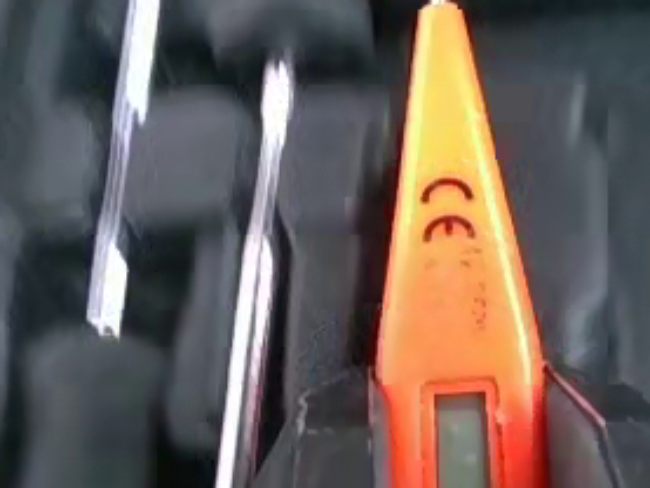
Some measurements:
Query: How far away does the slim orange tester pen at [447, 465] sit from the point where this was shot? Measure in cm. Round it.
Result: About 9 centimeters.
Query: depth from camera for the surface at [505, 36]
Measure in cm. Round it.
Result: About 14 centimeters.
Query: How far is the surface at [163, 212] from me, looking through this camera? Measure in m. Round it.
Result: About 0.13 meters.
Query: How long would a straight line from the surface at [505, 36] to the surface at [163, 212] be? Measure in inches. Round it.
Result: About 2 inches.
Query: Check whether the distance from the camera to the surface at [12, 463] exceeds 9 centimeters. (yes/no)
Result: Yes.
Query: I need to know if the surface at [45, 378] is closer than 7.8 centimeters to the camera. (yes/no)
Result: No.
